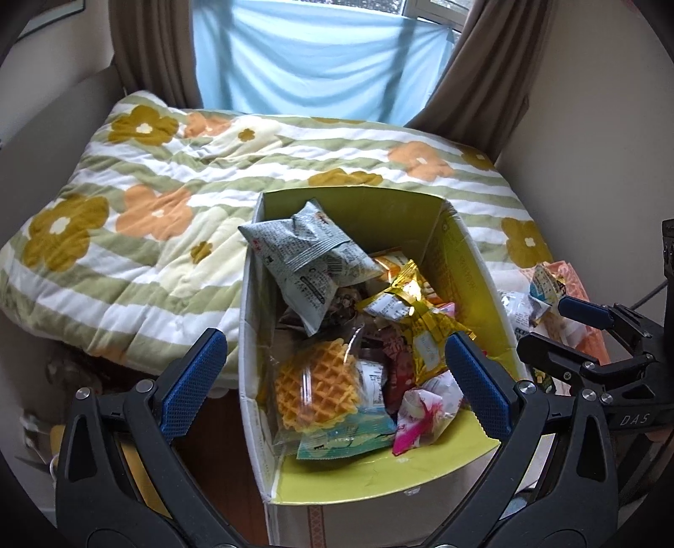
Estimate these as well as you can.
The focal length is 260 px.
how far point x=205, y=447 from point x=235, y=106
I need it in meters. Just the number.

1.608

0.5 meters — is point x=454, y=126 closer than that to the camera? Write 1 for yes and 0 for no.

0

how far is it point x=263, y=116 to point x=429, y=68
I need it in meters. Just the number.

0.939

Which one's further back, point x=263, y=116 or point x=356, y=365?

point x=263, y=116

